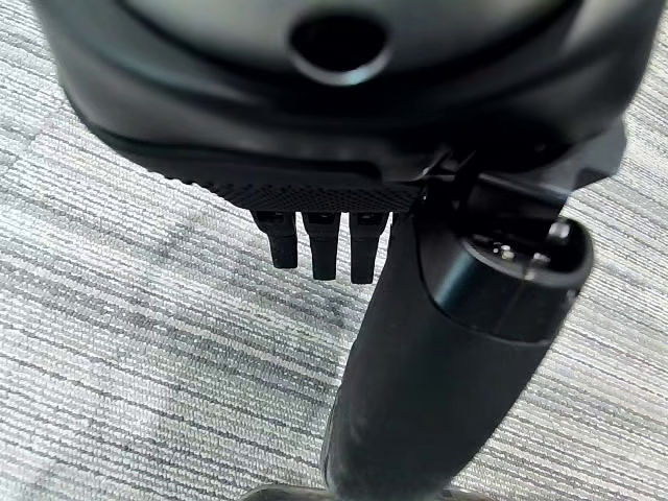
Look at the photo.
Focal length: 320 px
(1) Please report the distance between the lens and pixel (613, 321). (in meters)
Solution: roughly 0.270 meters
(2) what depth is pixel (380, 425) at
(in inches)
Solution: roughly 3.1 inches
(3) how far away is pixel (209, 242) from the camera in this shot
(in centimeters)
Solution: roughly 21.6 centimeters
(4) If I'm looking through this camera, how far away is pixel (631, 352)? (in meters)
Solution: roughly 0.266 meters
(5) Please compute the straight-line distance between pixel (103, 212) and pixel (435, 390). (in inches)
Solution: roughly 9.3 inches
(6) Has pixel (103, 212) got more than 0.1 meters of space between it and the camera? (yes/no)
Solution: yes
